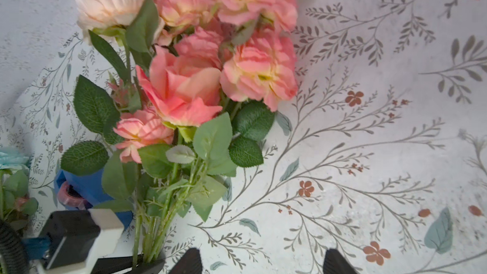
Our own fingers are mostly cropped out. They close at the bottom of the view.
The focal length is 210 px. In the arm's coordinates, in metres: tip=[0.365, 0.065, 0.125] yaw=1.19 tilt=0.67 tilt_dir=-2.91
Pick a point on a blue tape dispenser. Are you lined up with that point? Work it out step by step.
Blue tape dispenser: at (94, 187)
Where the gripper would land if lowered straight down: (313, 209)
Gap right in the image ≈ -0.292 m
Gap up in the image ≈ 0.007 m
Image right, in the arm's axes = (cos(yaw), sin(yaw)) = (cos(1.19), sin(1.19)) = (0.372, 0.928)
Image up, in the arm's axes = (-sin(yaw), cos(yaw)) = (-0.928, 0.372)
Move = gap right × image right + gap up × image up = -0.292 × (0.372, 0.928) + 0.007 × (-0.928, 0.372) = (-0.115, -0.268) m
New position = tip + move = (0.365, 0.065) + (-0.115, -0.268) = (0.250, -0.203) m
Length of the move = √((-0.115)² + (-0.268)²) = 0.292 m
Lined up (within 0.02 m)? 0.292 ≥ 0.02, so no
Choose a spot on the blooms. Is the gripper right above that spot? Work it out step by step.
Blooms: at (184, 88)
Where the gripper would land if lowered straight down: (313, 209)
Gap right in the image ≈ -0.081 m
Gap up in the image ≈ 0.095 m
Image right, in the arm's axes = (cos(yaw), sin(yaw)) = (cos(1.19), sin(1.19)) = (0.372, 0.928)
Image up, in the arm's axes = (-sin(yaw), cos(yaw)) = (-0.928, 0.372)
Move = gap right × image right + gap up × image up = -0.081 × (0.372, 0.928) + 0.095 × (-0.928, 0.372) = (-0.118, -0.040) m
New position = tip + move = (0.365, 0.065) + (-0.118, -0.040) = (0.247, 0.025) m
Length of the move = √((-0.118)² + (-0.040)²) = 0.125 m
Lined up (within 0.02 m)? 0.125 ≥ 0.02, so no
